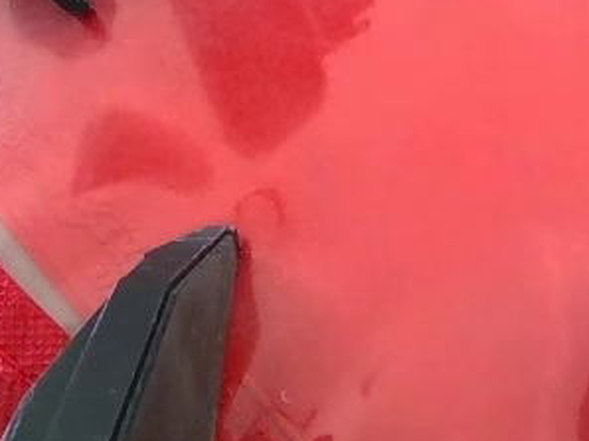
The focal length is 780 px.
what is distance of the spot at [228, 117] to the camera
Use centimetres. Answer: 13.2 centimetres
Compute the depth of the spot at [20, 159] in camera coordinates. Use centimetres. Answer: 13.3 centimetres
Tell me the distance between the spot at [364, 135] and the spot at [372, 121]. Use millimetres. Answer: 3 millimetres
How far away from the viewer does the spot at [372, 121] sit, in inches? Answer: 5.1 inches
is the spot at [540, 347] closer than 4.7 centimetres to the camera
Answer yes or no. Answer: no
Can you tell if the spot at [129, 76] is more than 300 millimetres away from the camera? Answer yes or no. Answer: no
